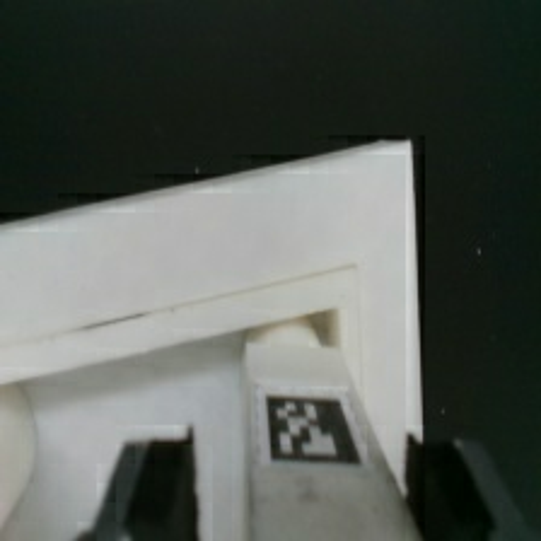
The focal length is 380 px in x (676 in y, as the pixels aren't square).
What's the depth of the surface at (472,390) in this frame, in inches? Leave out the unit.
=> 6.5
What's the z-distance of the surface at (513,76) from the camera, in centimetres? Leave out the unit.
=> 15.1
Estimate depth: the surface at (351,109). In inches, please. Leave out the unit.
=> 5.8
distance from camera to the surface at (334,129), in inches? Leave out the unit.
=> 5.8
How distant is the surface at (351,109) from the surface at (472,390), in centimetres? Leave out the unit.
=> 8.6
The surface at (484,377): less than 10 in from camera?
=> Yes.
